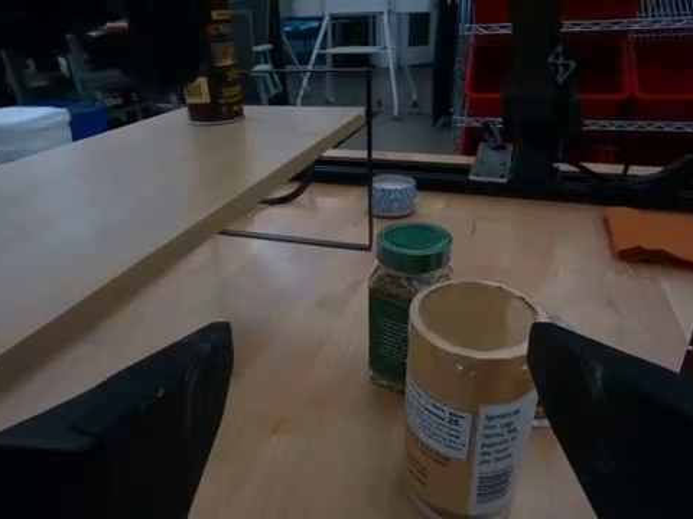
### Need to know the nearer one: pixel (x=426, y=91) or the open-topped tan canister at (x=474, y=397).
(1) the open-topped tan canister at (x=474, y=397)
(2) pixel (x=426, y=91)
1

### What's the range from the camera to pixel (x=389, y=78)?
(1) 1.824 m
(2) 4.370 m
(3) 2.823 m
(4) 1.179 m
2

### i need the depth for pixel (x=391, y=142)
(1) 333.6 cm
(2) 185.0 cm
1

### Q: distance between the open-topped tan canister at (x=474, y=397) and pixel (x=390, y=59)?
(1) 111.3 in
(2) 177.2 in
2

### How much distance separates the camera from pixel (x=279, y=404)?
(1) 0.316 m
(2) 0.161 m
1

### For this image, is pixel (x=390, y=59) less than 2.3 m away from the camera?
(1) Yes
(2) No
2

